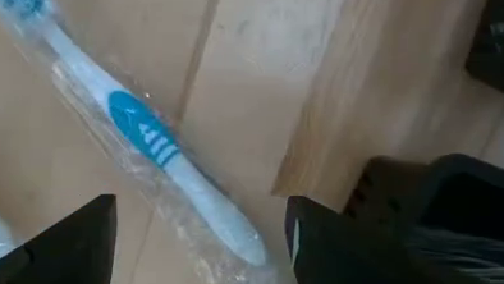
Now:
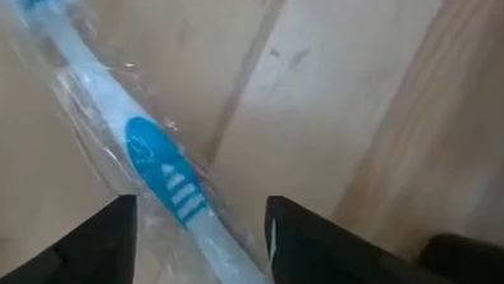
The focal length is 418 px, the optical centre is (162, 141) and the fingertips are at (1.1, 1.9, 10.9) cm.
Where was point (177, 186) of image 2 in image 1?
[153, 139]
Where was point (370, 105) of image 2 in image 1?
[306, 58]
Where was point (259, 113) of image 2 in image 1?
[214, 76]
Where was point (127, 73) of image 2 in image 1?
[105, 58]
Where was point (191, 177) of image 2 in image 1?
[164, 132]
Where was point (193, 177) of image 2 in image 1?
[166, 132]
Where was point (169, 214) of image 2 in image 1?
[150, 162]
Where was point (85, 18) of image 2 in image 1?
[65, 22]
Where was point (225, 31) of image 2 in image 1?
[179, 14]
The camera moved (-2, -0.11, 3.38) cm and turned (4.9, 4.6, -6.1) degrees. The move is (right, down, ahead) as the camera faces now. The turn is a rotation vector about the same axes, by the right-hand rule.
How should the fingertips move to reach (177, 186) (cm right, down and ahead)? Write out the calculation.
Match in image 1: (153, 139)
Lens distortion: small
Corrected for the turn = (153, 139) rotated by (-4.9, -4.6, 6.1) degrees = (118, 172)
Disparity in x = 118 - 177 = -59 px
Pixels from centre = 118 - 162 = -44 px
Depth = (focal length * move right - pixels from centre * move ahead) / disparity = (418 * (-2) - (-44) * 3.38) / (-59) = (-836 - (-148.72)) / (-59) = -687.28 / (-59) = 11.6 cm
Right of the camera = (x - centre x) * depth / focal length = (177 - 162) * 11.6 / 418 = 0.4 cm
Down from the camera = (y - centre y) * depth / focal length = (186 - 141) * 11.6 / 418 = 1.2 cm
Offset = (right, down, depth) - fingertips = (0.4, 1.2, 11.6) - (1.1, 1.9, 10.9) = (-0.7, -0.7, 0.7) cm
Is that point where the fingertips would close? maybe
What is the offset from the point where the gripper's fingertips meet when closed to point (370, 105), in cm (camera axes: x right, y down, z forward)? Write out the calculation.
Match in image 1: (306, 58)
Lens distortion: small
Corrected for the turn = (306, 58) rotated by (-4.9, -4.6, 6.1) degrees = (274, 110)
Disparity in x = 274 - 370 = -96 px
Pixels from centre = 274 - 162 = 112 px
Depth = (focal length * move right - pixels from centre * move ahead) / disparity = (418 * (-2) - 112 * 3.38) / (-96) = (-836 - 378.56) / (-96) = -1214.56 / (-96) = 12.7 cm
Right of the camera = (x - centre x) * depth / focal length = (370 - 162) * 12.7 / 418 = 6.3 cm
Down from the camera = (y - centre y) * depth / focal length = (105 - 141) * 12.7 / 418 = -1.1 cm
Offset = (right, down, depth) - fingertips = (6.3, -1.1, 12.7) - (1.1, 1.9, 10.9) = (5.2, -3.0, 1.8) cm
Is that point where the fingertips would close? no
